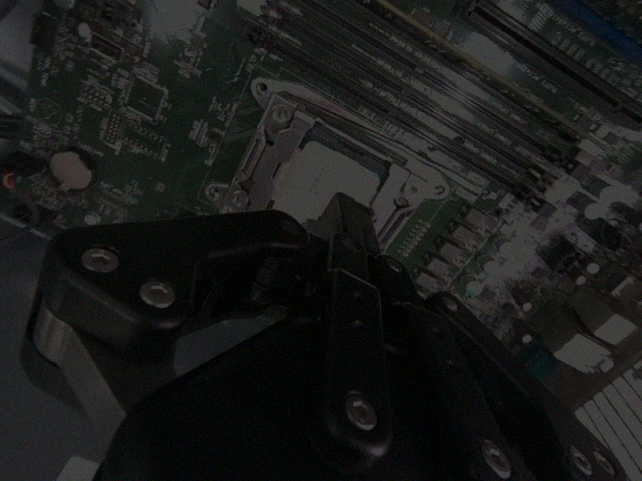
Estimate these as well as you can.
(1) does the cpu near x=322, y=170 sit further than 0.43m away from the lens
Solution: no
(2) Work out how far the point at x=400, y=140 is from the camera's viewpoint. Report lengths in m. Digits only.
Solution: 0.181
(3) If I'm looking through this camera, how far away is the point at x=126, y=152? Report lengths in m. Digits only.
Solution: 0.193
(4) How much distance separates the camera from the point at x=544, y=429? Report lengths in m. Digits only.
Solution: 0.083
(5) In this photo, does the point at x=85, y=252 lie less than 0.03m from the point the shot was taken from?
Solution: no
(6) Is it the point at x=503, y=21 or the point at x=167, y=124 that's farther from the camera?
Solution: point at x=167, y=124
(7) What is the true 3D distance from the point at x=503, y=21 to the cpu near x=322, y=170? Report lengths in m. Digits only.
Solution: 0.092
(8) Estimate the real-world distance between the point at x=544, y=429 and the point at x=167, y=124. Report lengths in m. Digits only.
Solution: 0.183
